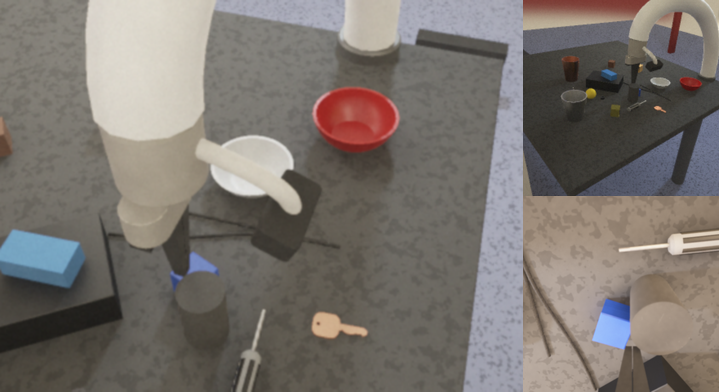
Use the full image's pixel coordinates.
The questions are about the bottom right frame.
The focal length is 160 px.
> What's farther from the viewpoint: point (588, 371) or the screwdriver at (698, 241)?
Point (588, 371)
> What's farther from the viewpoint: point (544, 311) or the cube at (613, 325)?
Point (544, 311)
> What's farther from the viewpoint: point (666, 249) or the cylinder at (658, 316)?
Point (666, 249)
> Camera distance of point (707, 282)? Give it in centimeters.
16.5 centimeters
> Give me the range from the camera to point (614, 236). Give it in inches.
6.0 inches
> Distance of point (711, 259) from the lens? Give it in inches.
6.1 inches
